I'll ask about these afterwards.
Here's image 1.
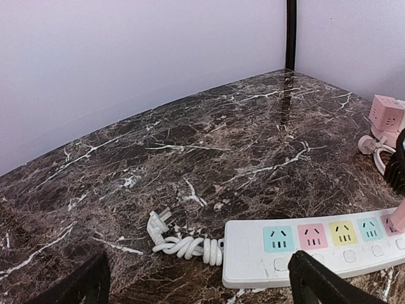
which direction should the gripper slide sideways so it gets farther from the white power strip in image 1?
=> left
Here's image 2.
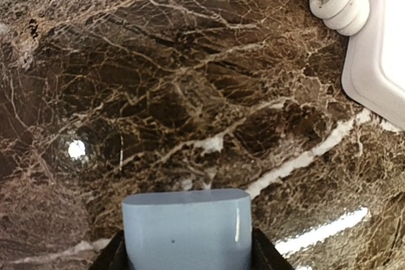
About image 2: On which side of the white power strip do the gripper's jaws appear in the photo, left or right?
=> left
